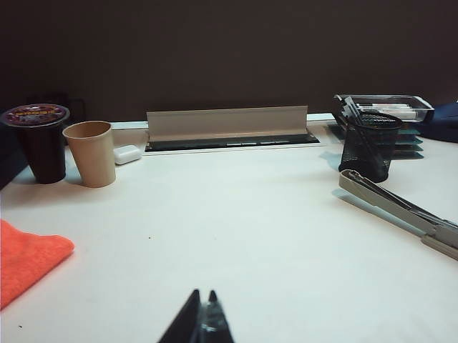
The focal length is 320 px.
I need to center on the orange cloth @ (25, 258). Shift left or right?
Left
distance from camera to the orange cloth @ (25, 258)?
36.4 cm
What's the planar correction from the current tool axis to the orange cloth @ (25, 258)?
Left 22.7 cm / down 18.1 cm
